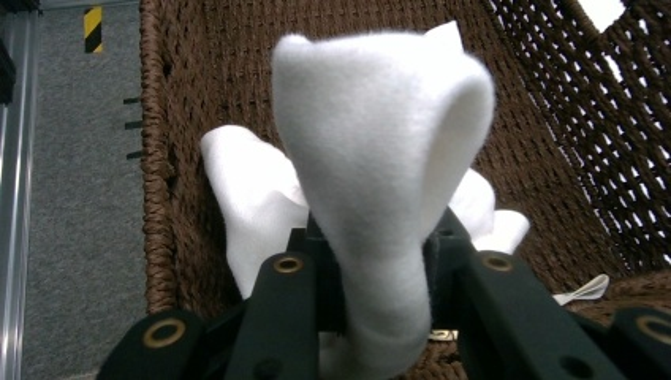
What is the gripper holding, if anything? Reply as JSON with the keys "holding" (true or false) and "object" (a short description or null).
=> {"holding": true, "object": "white cloth"}
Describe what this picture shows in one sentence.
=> A black gripper holds up a piece of white cloth over a brown woven basket with more white cloth in it, with a grey floor visible to the left.
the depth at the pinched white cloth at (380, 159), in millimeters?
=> 61mm.
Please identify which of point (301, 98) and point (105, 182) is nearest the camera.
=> Point (301, 98).
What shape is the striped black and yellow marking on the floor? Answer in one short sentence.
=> It is a rectangle.
